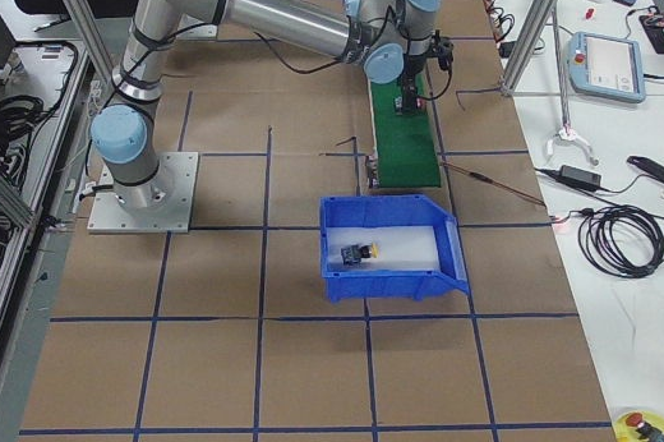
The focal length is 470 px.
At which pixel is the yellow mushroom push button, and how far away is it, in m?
(351, 254), 1.081 m
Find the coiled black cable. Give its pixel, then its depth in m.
(625, 240), 1.238 m
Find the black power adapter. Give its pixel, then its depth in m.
(570, 175), 1.325 m
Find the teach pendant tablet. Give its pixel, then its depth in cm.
(598, 65), 152.3 cm
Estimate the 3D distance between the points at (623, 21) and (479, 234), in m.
1.182
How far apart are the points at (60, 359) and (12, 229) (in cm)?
121.0
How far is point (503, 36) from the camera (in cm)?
161.7
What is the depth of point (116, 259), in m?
1.138
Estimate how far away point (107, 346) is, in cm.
103.2
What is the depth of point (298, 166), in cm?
127.4
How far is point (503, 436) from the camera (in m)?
0.932
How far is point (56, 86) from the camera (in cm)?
236.9
